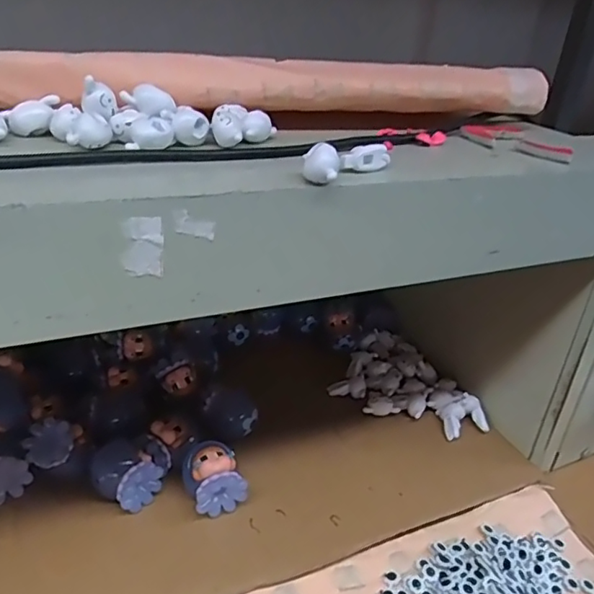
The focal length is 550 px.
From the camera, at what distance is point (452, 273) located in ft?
1.044

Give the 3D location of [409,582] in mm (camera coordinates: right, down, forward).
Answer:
(78, 198, 385)

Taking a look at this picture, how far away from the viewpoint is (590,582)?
0.398 meters

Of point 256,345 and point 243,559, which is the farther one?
point 256,345

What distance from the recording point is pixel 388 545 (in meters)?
0.414

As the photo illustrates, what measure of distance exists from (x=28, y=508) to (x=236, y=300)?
25.5cm

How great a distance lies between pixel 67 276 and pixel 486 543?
360 millimetres

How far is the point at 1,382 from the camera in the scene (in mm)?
409

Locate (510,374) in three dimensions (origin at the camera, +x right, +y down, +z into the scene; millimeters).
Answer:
(200, 73, 522)

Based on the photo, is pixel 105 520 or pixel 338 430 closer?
pixel 105 520

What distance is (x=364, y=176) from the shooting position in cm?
28.5

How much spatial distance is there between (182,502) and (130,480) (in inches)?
1.76

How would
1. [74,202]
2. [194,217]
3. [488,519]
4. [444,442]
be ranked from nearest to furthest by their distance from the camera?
[74,202] → [194,217] → [488,519] → [444,442]

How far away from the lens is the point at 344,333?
1.945 feet

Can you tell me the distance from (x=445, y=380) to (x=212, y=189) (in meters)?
0.383

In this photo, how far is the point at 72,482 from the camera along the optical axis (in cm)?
41.4

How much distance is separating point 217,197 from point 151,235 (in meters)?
0.032

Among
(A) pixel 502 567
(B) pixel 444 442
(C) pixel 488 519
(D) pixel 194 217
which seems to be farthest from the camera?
(B) pixel 444 442

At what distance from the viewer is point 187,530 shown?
15.55 inches

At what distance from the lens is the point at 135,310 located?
0.807 ft

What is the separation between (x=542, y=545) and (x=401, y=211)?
11.59 inches

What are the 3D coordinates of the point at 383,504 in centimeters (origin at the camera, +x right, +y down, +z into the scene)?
(6.7, 16.3, 43.4)

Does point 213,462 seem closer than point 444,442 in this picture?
Yes
